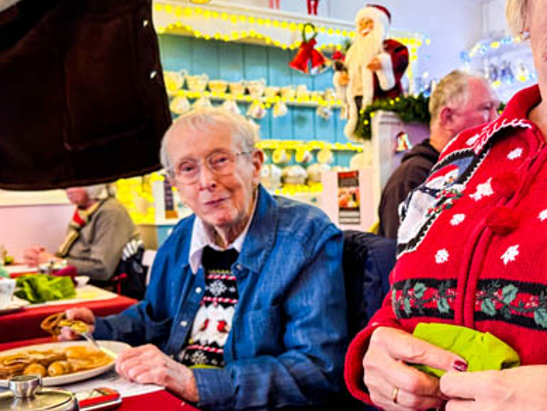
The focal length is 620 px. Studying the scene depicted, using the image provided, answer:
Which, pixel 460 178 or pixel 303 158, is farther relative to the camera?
pixel 303 158

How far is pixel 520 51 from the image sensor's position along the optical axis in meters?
6.27

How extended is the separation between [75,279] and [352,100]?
84.6 inches

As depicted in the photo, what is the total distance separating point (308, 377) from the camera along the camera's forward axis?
1.41 m

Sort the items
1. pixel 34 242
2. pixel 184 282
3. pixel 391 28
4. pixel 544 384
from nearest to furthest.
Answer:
pixel 544 384, pixel 184 282, pixel 34 242, pixel 391 28

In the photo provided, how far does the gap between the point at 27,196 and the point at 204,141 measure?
383 cm

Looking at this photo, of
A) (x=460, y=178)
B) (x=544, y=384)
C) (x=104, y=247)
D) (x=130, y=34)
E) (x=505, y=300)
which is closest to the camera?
(x=544, y=384)

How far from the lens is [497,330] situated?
2.58ft

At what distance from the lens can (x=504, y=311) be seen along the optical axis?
78cm

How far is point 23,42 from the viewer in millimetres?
1572

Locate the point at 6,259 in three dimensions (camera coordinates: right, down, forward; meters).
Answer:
(-1.70, 0.35, 4.08)

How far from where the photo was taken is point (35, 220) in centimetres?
529

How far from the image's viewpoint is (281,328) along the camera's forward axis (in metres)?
1.54

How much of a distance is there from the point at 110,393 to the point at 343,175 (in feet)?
9.66

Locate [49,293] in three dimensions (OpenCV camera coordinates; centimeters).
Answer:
(-88, 35, 250)

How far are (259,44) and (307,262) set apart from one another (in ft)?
15.4

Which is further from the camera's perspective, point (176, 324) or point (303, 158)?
point (303, 158)

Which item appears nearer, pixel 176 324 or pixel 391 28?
pixel 176 324

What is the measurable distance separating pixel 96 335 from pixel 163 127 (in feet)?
2.16

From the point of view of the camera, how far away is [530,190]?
2.79 ft

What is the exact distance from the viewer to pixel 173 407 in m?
1.11

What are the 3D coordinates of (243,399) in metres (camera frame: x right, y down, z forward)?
(-0.06, 0.43, 1.36)

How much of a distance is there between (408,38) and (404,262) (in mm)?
5926
